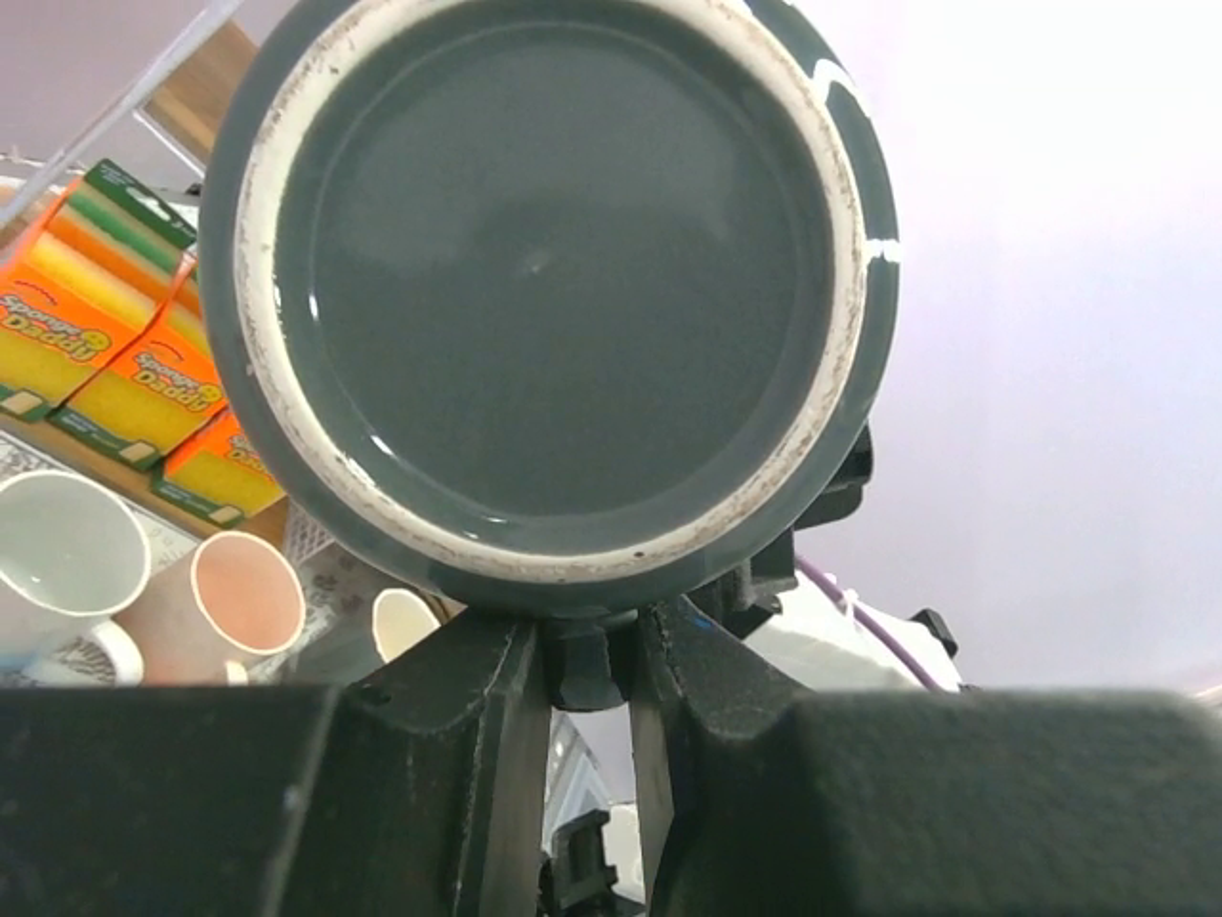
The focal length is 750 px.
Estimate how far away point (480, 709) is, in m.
0.067
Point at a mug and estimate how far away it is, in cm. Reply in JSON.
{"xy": [210, 625], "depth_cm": 44.7}
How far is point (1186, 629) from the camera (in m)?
0.753
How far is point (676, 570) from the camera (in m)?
0.093
